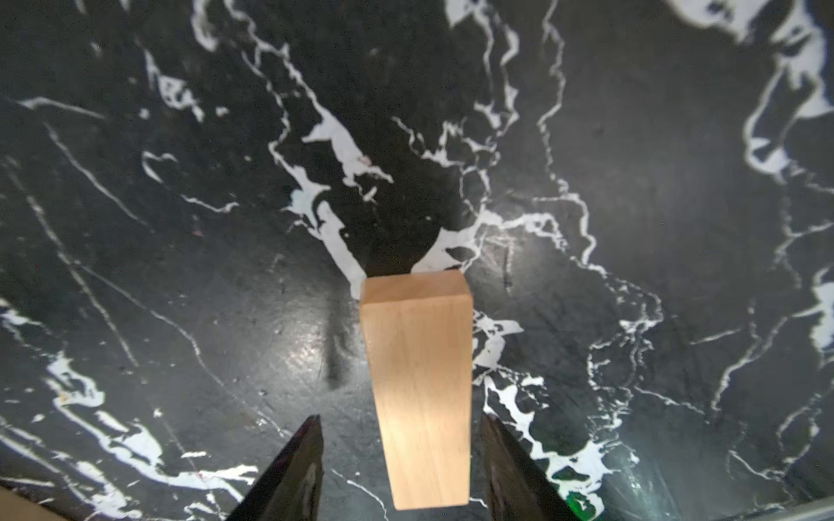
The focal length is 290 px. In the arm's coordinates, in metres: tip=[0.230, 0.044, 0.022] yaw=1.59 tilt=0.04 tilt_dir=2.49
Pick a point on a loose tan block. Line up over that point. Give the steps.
Loose tan block: pixel (420, 387)
Where the gripper would land: (406, 430)
Offset right in the picture ≈ 0.003 m
Offset up in the picture ≈ 0.019 m
Picture right, in the arm's axes = (cos(yaw), sin(yaw)) = (cos(1.59), sin(1.59)) = (-0.019, 1.000)
Picture up, in the arm's axes = (-sin(yaw), cos(yaw)) = (-1.000, -0.019)
Move = offset right × picture right + offset up × picture up = 0.003 × (-0.019, 1.000) + 0.019 × (-1.000, -0.019) = (-0.019, 0.003) m
Target = tip + move = (0.230, 0.044) + (-0.019, 0.003) = (0.211, 0.047) m
Length of the move = √((-0.019)² + 0.003²) = 0.019 m
Lined up before moving (within 0.02 m)? 0.019 < 0.02, so yes
